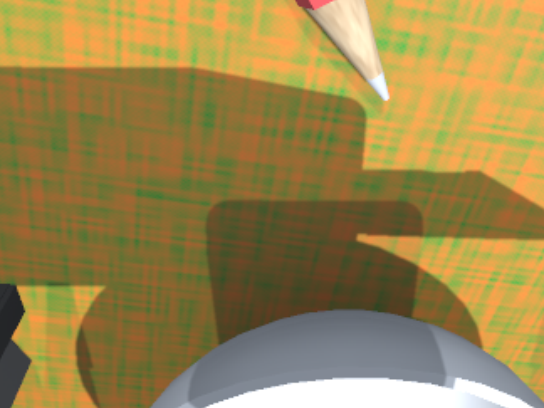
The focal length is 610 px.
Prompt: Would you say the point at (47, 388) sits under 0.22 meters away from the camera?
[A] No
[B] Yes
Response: B

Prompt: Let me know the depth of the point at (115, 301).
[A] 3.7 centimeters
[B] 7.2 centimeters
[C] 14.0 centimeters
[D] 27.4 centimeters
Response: C

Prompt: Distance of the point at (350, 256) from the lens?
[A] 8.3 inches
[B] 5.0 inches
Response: B

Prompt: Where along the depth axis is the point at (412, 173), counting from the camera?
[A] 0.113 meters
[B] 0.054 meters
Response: A

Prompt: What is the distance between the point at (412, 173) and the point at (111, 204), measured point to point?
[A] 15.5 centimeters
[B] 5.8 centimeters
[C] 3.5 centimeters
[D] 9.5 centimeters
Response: B

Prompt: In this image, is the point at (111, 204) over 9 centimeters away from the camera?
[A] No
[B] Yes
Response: B

